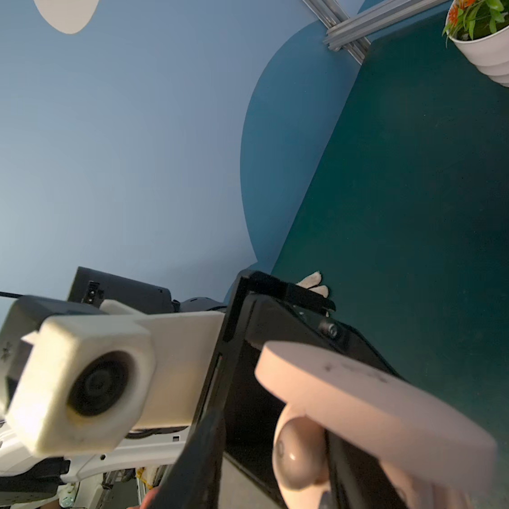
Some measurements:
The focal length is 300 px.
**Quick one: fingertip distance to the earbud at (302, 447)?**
12 millimeters.

